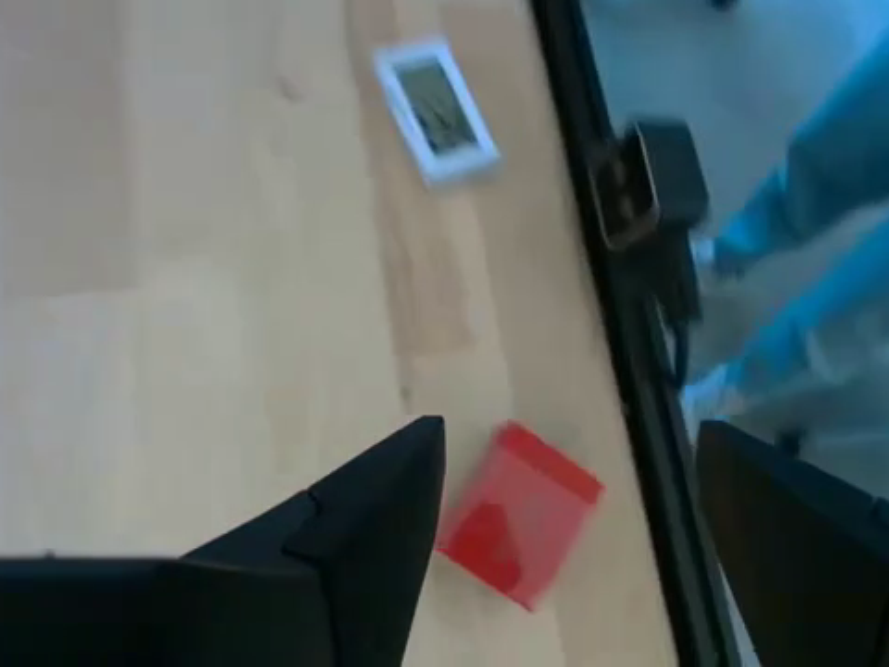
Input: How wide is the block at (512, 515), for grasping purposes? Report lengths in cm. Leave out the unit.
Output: 4.5
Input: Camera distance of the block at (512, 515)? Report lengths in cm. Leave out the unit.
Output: 21.9
